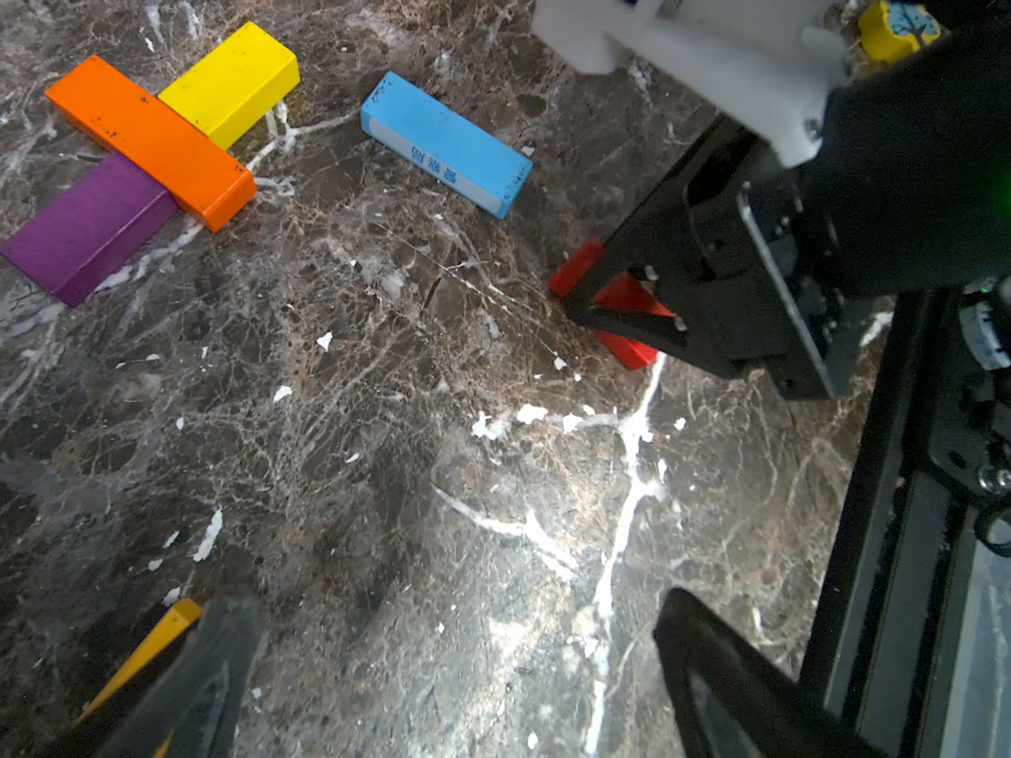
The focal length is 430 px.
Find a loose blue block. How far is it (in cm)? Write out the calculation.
Location: (447, 143)
Endpoints: (368, 96), (519, 192)
Apparent size = sqrt((519 - 368)^2 + (192 - 96)^2) = 179 px
Actual size: about 8.7 cm
Depth = focal length * actual size / apparent size = 430 * 8.7 / 179 = 20.9 cm
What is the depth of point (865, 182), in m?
0.104
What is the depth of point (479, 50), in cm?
24.9
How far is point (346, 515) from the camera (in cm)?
17.6
